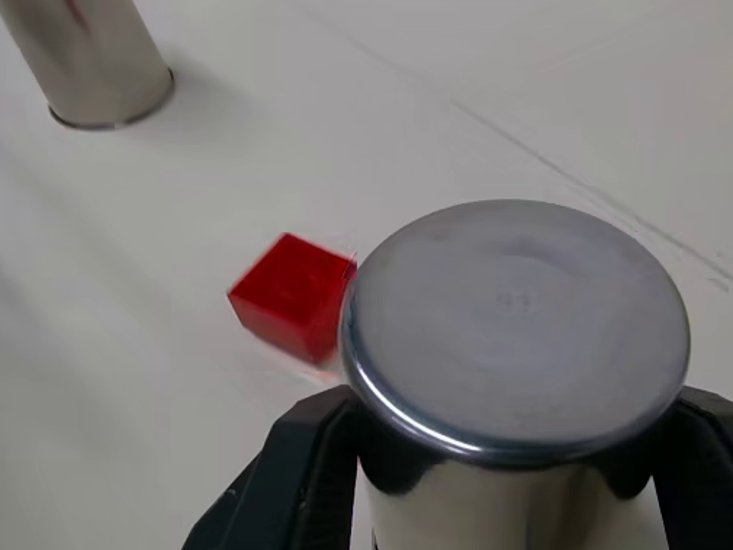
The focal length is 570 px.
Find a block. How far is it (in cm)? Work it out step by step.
Position in the image: (291, 296)
Opposite edges: (276, 347), (313, 243)
Size in pixels = √((313 - 276)² + (347 - 243)²) = 110 px
Real size ≈ 3.9 cm
Distance = focal length · real size / size in pixels = 570 · 3.9 / 110 = 20.2 cm
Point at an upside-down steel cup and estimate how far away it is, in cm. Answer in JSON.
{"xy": [511, 379], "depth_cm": 7.5}
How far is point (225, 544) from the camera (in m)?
0.061
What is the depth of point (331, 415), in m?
0.082
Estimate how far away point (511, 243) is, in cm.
9.4
